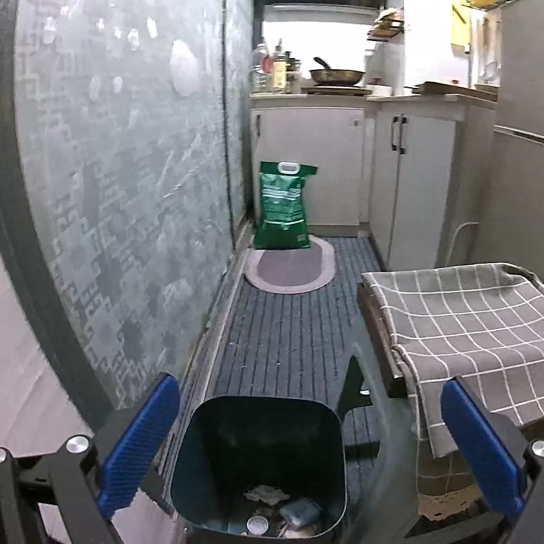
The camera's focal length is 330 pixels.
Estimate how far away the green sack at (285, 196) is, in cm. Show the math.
Actual size ≈ 42.8 cm
Opposite edges: (282, 250), (288, 162)
Size in pixels = √((288 - 282)² + (250 - 162)²) = 88 px
Distance from the camera = focal length × actual size / size in pixels = 330 × 42.8 / 88 = 160.5 cm
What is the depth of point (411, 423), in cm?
26.6
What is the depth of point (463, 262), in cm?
76.0
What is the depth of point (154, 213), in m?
0.541
